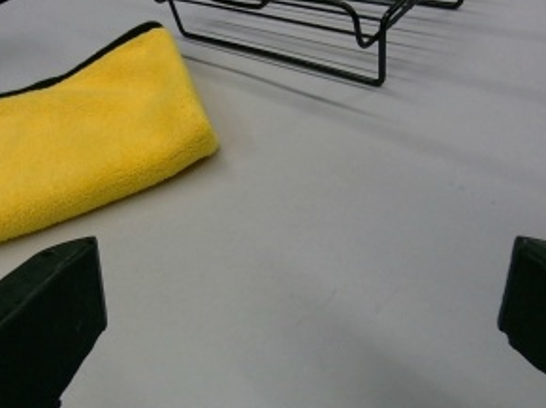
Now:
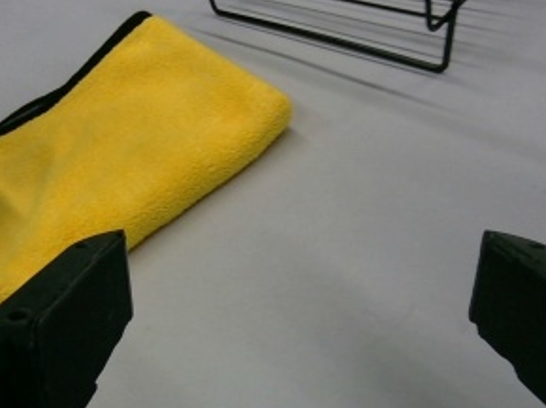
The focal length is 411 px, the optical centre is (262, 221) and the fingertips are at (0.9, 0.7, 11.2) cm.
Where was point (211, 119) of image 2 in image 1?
[144, 131]
